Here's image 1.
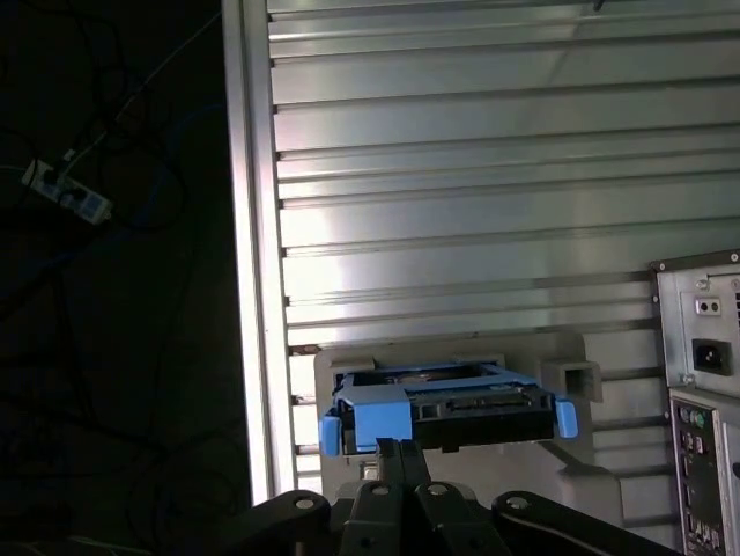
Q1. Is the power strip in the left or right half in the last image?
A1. left

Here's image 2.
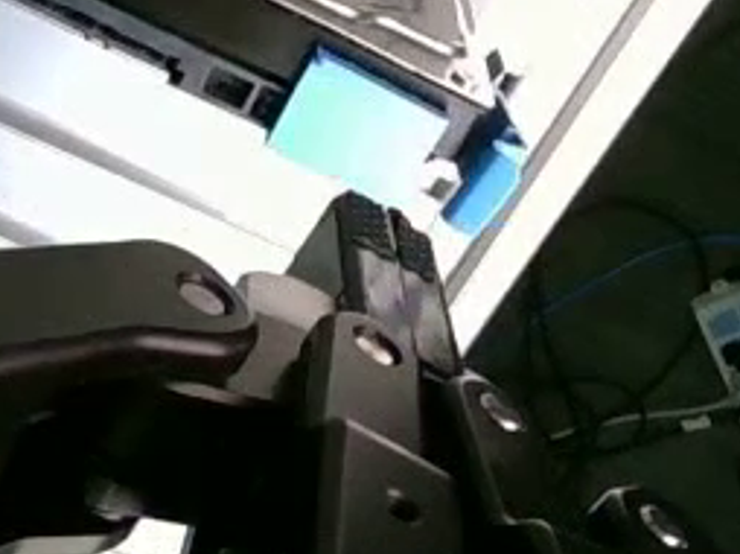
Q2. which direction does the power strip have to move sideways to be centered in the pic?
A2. left

